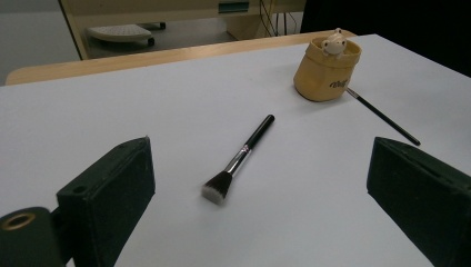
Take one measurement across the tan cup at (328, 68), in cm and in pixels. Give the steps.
Physical size ≈ 7.4 cm
Edge pixels: (303, 58), (349, 78)
Size in pixels = √((349 − 303)² + (78 − 58)²) = 50 px
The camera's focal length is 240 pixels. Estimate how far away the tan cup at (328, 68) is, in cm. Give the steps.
Distance = focal length × physical size / size in pixels = 240 × 7.4 / 50 = 35.5 cm
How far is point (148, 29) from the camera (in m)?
2.061
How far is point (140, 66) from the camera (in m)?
0.444
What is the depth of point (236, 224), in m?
0.217
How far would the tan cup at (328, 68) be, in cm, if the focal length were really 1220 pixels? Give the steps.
Distance = focal length × physical size / size in pixels = 1220 × 7.4 / 50 = 180.6 cm
